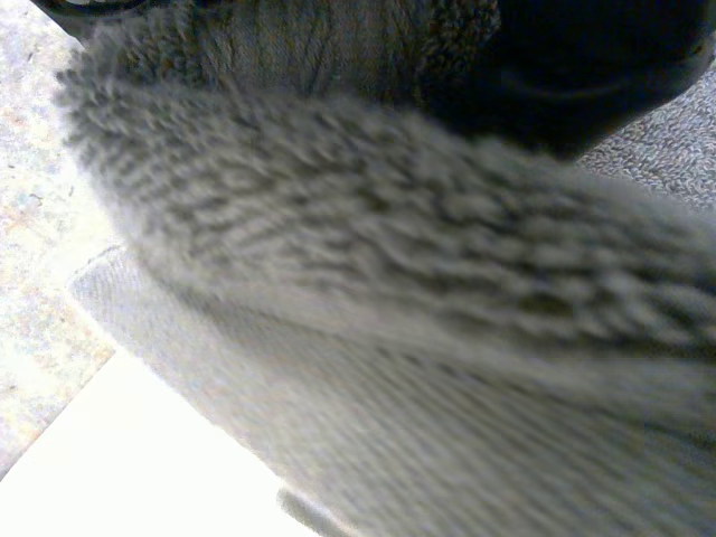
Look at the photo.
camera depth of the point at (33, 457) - 46.0 cm
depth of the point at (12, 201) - 44.4 cm
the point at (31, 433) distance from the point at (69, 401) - 4.7 cm
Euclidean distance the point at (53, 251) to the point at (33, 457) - 21.9 cm
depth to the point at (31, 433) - 48.3 cm
